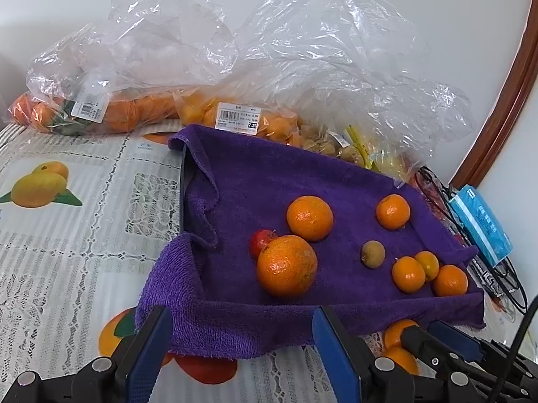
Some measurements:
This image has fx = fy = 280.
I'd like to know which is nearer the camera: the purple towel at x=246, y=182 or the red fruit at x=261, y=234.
The red fruit sits closer.
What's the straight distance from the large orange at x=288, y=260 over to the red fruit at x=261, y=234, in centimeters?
Approximately 4.2 centimeters.
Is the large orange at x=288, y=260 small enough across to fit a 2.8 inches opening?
yes
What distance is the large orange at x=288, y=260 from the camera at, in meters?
It's about 0.165 meters away.
